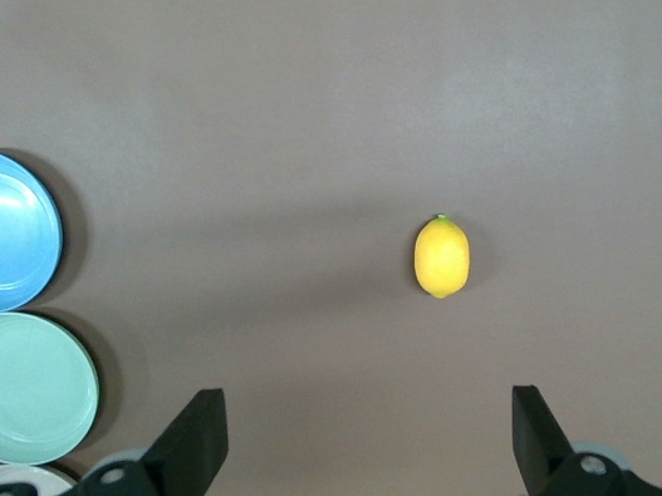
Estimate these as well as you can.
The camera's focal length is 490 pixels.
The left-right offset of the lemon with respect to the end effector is 0.06 m right.
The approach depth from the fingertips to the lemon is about 0.36 m.
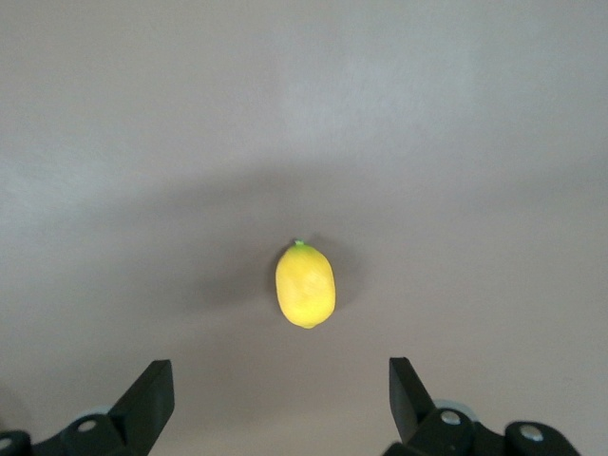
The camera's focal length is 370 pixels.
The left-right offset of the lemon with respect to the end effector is 0.01 m right.
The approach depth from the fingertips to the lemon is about 0.20 m.
